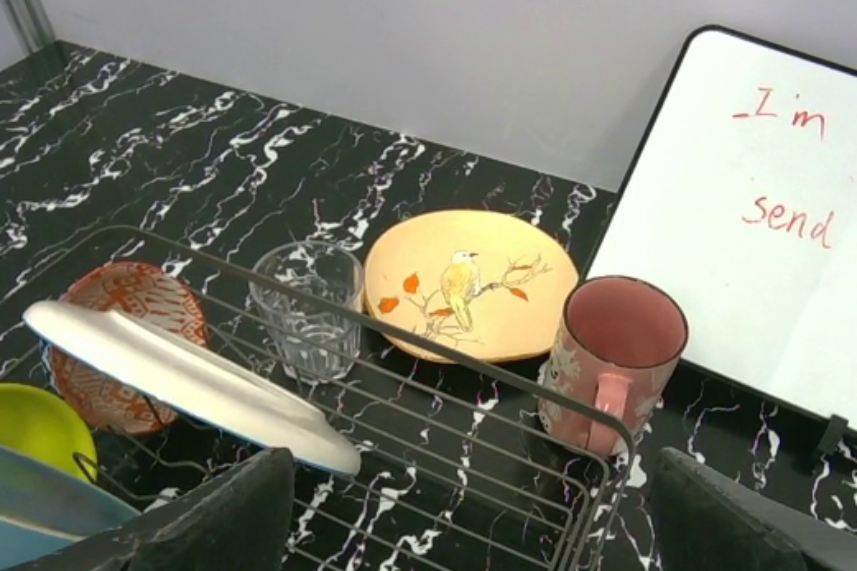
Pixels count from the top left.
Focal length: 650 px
The left/right displacement of the pink cup relative to the tool tip is 0.11 m right.
The separation between the fingertips and the yellow-green bowl near (x=25, y=420) measures 0.36 m.
Depth-wise, along the approach, the pink cup lies in front of the fingers by 0.24 m.
The small red-patterned bowl near (x=134, y=288) is located 0.38 m from the end effector's fingertips.
